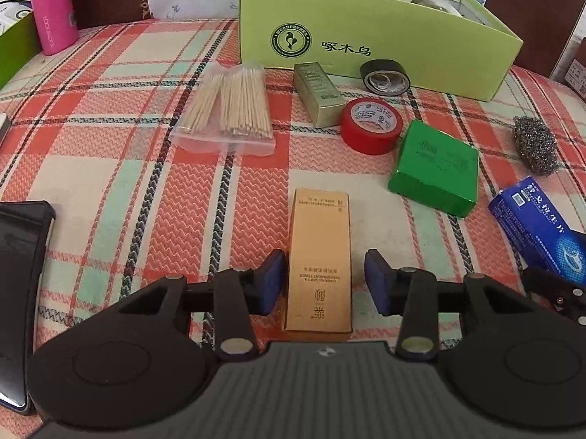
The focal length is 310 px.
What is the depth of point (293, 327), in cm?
11.8
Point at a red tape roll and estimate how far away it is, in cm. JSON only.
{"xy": [371, 125], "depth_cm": 22.2}
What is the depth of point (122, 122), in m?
0.209
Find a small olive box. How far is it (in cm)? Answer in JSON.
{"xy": [318, 92], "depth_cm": 22.9}
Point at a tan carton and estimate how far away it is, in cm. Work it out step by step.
Location: (320, 253)
Endpoints: (288, 259), (351, 263)
Size in pixels = √((351 − 288)² + (263 − 259)²) = 63 px
Physical size ≈ 2.9 cm
Distance from the camera = focal length × physical size / size in pixels = 310 × 2.9 / 63 = 14.3 cm
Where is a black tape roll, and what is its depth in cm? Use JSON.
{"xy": [384, 76], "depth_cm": 26.7}
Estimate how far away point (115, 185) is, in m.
0.174
